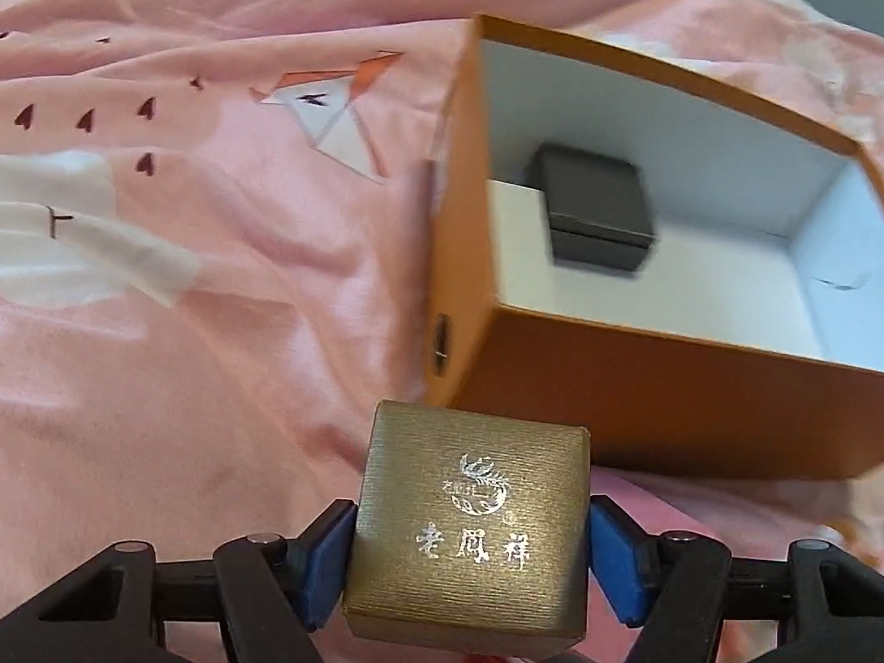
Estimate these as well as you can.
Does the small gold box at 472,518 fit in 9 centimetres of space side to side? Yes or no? yes
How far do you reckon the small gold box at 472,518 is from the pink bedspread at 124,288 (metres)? 0.169 metres
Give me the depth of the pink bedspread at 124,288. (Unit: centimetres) 20.8 centimetres
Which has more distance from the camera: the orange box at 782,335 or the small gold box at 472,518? the orange box
